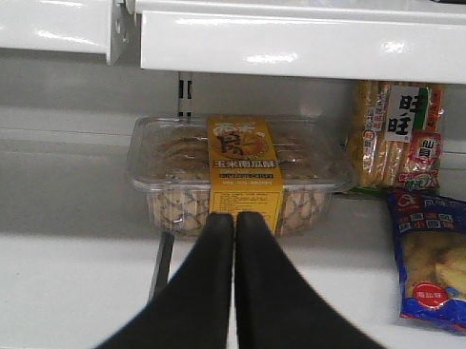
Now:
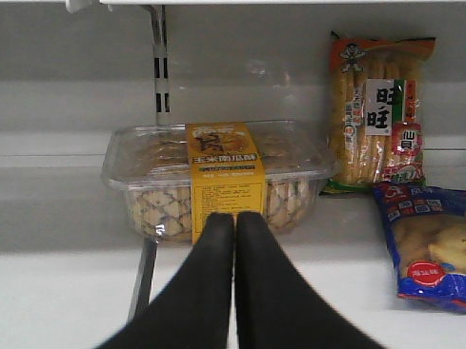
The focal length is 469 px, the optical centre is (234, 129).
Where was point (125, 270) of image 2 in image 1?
[143, 262]
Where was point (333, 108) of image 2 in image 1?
[354, 110]
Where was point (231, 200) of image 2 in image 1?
[247, 205]
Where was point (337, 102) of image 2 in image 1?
[360, 105]
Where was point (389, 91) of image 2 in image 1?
[413, 99]
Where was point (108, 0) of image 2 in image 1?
[148, 64]
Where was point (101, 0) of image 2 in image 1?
[142, 64]
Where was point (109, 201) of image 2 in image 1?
[129, 185]
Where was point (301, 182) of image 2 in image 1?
[317, 192]
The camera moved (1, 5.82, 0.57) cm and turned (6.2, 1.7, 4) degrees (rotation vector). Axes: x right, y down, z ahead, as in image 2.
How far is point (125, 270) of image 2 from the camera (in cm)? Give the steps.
Match in image 1: (143, 262)
Lens distortion: small
With the camera's turn undone = (143, 262) rotated by (-6.2, -1.7, -4) degrees = (136, 327)
Disparity in y = 327 − 270 = 57 px
Pixels from centre = 327 − 129 = 198 px
Depth = (focal length × move down − pixels from centre × move ahead) / disparity = (469 × 5.82 − 198 × 0.57) / 57 = (2729.58 − 112.86) / 57 = 2616.72 / 57 = 45.9 cm
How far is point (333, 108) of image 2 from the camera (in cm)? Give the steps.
Match in image 1: (354, 110)
Lens distortion: small
With the camera's turn undone = (354, 110) rotated by (-6.2, -1.7, -4) degrees = (340, 153)
Disparity in y = 153 − 108 = 45 px
Pixels from centre = 153 − 129 = 24 px
Depth = (focal length × move down − pixels from centre × move ahead) / disparity = (469 × 5.82 − 24 × 0.57) / 45 = (2729.58 − 13.68) / 45 = 2715.9 / 45 = 60.4 cm
